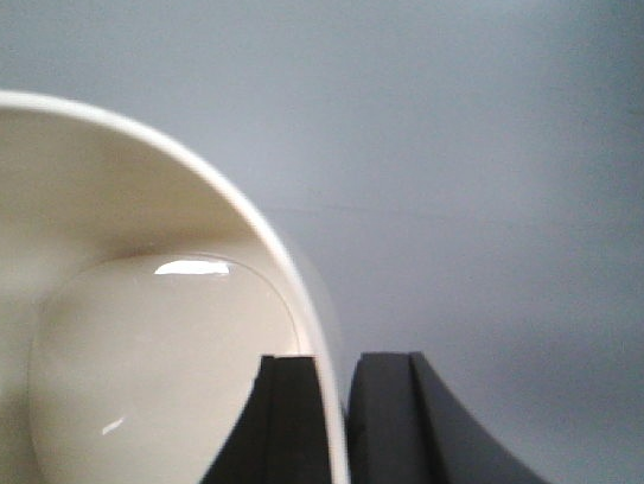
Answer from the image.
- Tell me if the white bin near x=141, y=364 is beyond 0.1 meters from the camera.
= Yes.
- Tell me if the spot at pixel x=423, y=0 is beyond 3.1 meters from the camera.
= No.
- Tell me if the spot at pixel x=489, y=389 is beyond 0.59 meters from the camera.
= Yes.
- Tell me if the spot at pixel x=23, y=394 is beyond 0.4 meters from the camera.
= No.
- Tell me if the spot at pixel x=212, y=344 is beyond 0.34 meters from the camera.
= No.
